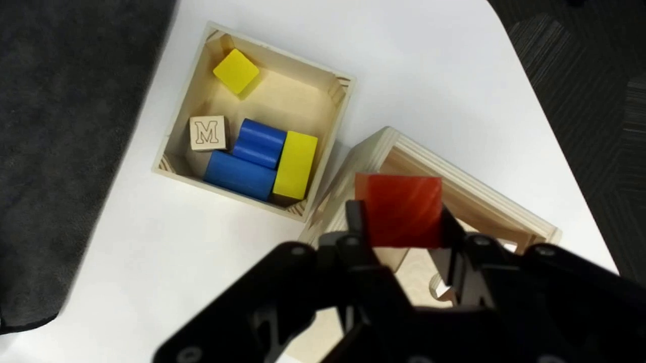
Would a 0.02 metres slot accommodate the red block widthwise?

no

